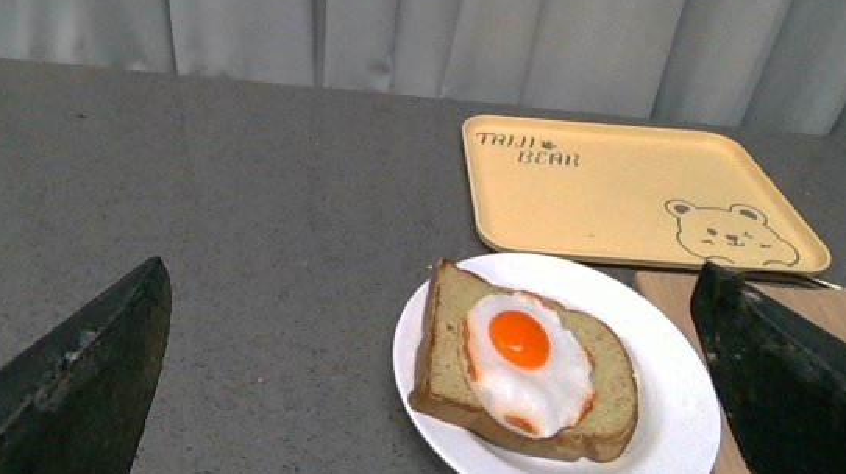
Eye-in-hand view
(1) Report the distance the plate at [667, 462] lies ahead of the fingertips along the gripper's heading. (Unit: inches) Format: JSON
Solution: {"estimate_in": 5.6}
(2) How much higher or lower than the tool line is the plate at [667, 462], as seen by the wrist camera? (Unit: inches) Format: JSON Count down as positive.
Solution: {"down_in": 10.1}
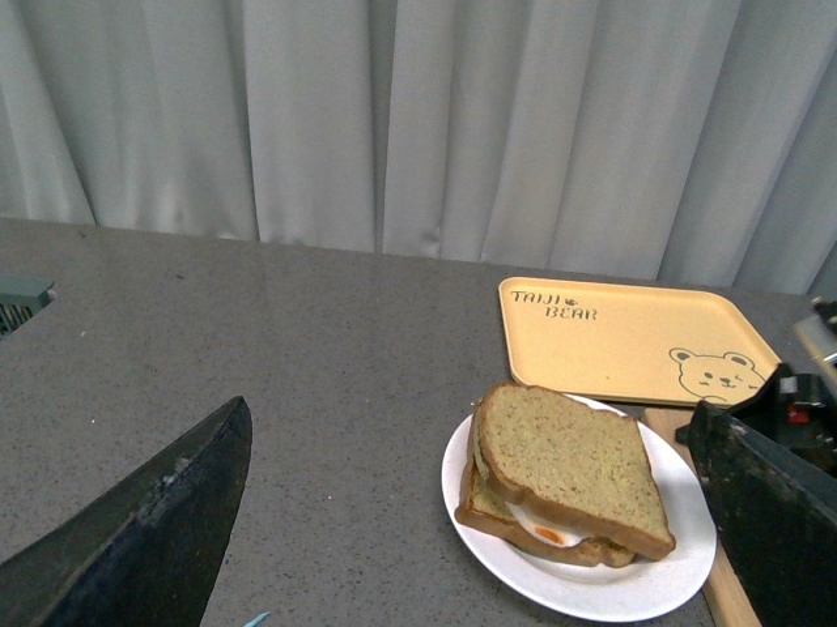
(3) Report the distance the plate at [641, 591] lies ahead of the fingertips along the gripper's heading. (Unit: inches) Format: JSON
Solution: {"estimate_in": 4.9}
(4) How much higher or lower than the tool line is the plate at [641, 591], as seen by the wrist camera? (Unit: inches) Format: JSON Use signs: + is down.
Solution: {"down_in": 10.0}
